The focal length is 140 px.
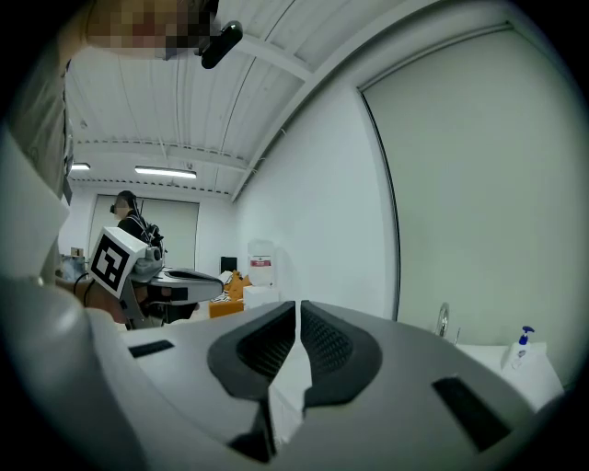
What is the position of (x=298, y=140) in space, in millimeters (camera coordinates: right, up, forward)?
(16, 992, 1293)

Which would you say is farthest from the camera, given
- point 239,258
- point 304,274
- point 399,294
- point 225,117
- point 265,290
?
point 239,258

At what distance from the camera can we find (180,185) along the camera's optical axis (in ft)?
10.189

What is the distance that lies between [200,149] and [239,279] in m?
2.507

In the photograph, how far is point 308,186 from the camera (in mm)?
1093

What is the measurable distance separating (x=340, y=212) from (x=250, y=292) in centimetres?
102.3

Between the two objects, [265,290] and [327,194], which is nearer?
[327,194]

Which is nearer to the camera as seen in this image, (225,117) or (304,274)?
(304,274)

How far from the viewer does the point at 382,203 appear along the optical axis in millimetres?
605

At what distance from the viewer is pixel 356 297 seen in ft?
2.187

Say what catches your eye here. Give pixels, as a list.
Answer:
- bottle [523, 346]

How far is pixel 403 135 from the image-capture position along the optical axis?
595mm

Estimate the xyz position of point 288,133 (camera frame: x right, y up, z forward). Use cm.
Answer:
(-10.6, 125.8, 150.5)

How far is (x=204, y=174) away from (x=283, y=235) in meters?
2.793

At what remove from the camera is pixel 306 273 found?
1.027m

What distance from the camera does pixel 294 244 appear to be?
3.921ft

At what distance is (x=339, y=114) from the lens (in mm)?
833

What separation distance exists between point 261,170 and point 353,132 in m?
1.792
